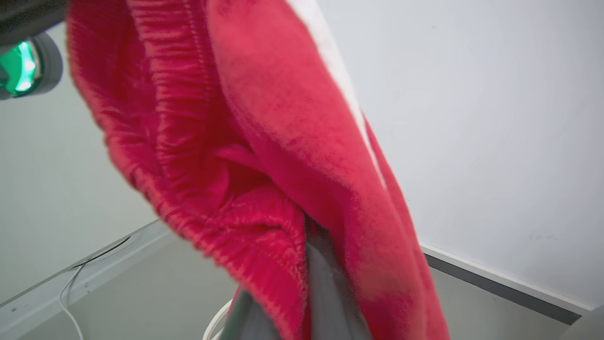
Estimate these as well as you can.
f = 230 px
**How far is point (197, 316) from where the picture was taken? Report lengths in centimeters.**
60.0 cm

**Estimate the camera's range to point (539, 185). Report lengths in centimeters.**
44.9 cm

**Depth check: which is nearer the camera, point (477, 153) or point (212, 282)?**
point (477, 153)

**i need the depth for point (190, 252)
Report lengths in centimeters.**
80.0 cm

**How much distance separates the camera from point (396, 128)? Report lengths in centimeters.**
58.5 cm

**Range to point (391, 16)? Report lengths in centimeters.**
48.8 cm

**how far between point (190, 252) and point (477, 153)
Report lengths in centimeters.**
88.3 cm

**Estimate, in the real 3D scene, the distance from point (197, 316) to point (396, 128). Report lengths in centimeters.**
71.1 cm

